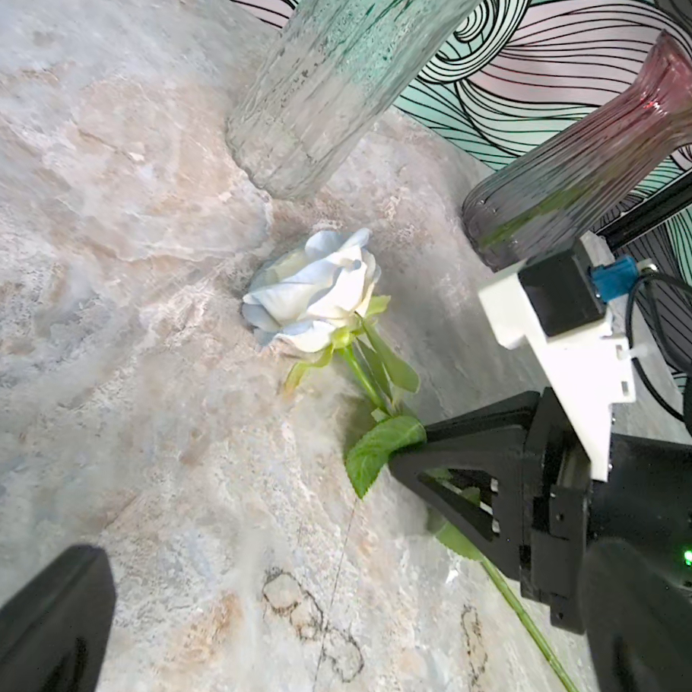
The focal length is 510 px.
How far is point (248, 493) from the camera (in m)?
0.235
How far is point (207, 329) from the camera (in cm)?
26.4
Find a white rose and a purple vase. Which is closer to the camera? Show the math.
White rose: pixel (312, 290), depth ≈ 26.9 cm
Purple vase: pixel (525, 214), depth ≈ 47.5 cm
Comparison: 26.9 < 47.5
Closer: white rose
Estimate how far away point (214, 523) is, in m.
0.219
